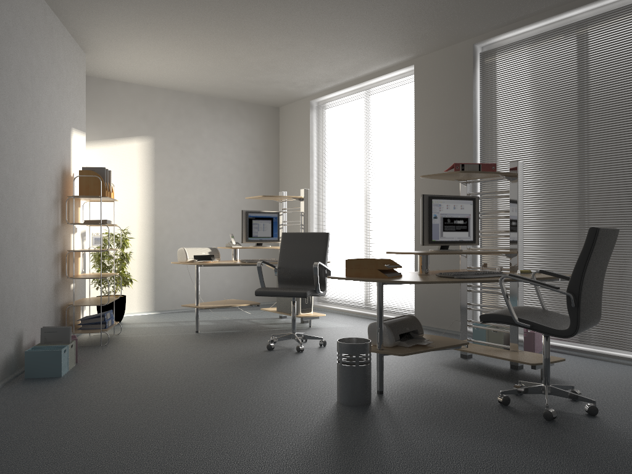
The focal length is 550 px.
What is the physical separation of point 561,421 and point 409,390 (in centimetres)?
93

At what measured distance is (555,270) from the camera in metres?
4.84

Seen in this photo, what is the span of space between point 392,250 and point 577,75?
2711mm

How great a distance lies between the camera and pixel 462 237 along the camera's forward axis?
412 centimetres

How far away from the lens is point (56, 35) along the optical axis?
4923mm

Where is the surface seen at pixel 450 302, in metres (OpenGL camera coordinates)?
(1.40, -0.68, -5.70)

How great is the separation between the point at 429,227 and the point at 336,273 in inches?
136

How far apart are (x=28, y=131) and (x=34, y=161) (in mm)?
249

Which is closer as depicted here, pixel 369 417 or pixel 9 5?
pixel 369 417

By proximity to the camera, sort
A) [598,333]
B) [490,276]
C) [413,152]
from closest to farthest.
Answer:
[490,276], [598,333], [413,152]

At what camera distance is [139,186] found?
23.3 feet

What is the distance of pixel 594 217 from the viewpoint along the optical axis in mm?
4563

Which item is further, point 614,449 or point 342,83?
point 342,83

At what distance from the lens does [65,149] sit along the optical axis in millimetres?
5187

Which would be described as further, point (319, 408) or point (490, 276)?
point (490, 276)

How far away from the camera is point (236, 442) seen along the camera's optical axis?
2647 mm

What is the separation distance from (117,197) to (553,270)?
5.13 meters

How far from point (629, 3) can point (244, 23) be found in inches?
128

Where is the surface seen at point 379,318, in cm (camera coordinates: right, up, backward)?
(40, -52, -347)

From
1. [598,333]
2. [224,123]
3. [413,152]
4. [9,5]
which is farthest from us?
[224,123]

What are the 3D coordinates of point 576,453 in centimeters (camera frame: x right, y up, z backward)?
(119, -99, -251)

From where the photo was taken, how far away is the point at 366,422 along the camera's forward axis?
2937mm

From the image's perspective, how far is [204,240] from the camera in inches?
301
